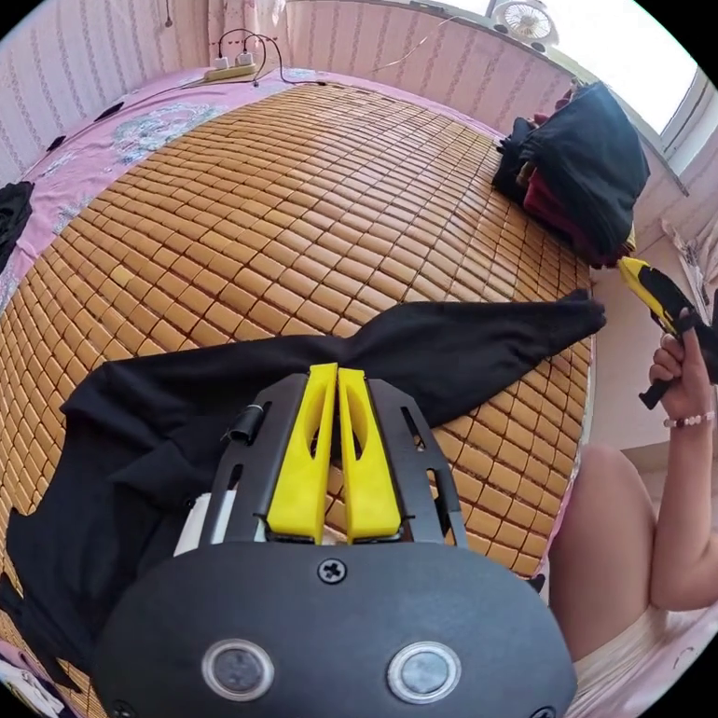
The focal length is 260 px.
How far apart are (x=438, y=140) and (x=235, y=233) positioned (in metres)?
0.547

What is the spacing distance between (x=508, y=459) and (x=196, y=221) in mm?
497

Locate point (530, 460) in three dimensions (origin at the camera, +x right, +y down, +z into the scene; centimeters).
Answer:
(20.1, 11.5, 25.5)

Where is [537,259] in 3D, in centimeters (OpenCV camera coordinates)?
(31.0, -17.2, 37.6)

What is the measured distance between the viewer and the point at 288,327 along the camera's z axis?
262mm

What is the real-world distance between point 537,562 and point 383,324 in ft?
1.125

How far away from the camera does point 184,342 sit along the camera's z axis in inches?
9.39

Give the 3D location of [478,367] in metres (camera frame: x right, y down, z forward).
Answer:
(0.135, 0.009, 0.278)

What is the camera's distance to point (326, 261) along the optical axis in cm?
30.0

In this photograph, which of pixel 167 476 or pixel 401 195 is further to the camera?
pixel 401 195

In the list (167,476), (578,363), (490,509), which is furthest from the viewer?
(578,363)

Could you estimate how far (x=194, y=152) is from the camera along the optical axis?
0.353 metres

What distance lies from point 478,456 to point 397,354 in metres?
0.138

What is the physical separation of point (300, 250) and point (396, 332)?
15.5 cm

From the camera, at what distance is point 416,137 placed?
1.543 ft

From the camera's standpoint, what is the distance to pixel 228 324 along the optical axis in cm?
25.4

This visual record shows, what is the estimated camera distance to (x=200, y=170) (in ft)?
1.091

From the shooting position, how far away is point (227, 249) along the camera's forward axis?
0.928ft

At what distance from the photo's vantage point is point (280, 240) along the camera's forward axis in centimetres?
30.0

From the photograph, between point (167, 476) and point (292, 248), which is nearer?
point (167, 476)

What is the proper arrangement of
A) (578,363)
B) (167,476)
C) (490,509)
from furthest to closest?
(578,363) > (490,509) > (167,476)

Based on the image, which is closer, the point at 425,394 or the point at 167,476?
the point at 167,476

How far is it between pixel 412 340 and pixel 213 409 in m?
0.211
